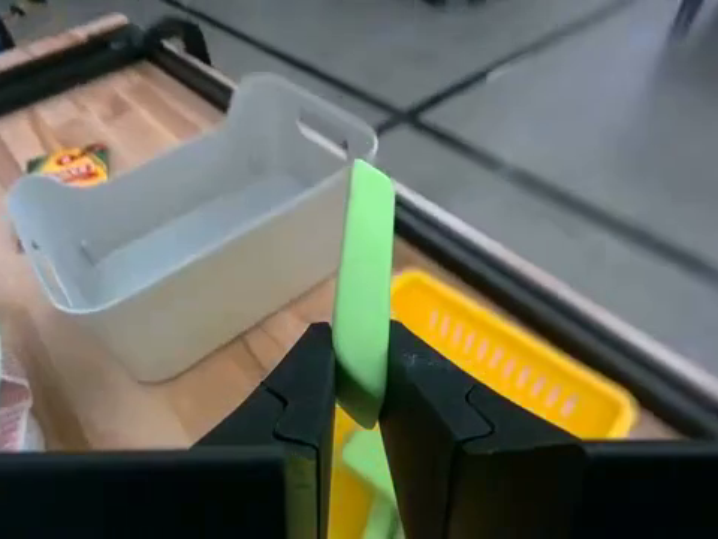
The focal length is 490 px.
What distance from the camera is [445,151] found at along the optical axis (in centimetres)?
182.2

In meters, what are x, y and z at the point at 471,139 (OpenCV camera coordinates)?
(0.419, -0.487, 1.868)

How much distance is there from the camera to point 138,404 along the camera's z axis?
259 millimetres

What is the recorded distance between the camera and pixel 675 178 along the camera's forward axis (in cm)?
169.7

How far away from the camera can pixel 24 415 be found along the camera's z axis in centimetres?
19.8

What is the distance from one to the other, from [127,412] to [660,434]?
0.881 feet

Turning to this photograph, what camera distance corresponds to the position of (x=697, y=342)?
1281 mm

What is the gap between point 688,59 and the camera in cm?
222.3

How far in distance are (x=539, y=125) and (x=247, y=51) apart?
148.8 cm

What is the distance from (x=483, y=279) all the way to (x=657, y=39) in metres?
2.655

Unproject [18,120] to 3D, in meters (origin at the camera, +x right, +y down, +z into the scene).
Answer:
(-0.356, -0.156, 0.475)

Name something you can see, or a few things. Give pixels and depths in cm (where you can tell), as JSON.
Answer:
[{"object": "clear tub", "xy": [162, 277]}, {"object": "light-green stick", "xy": [364, 285], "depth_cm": 10.3}]

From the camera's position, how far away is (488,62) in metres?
2.270

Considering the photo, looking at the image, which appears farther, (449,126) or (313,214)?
(449,126)

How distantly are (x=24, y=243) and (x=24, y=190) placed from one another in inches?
1.88

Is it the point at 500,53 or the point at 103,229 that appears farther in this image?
the point at 500,53

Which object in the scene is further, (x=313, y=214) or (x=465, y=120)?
(x=465, y=120)

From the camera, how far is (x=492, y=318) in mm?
224
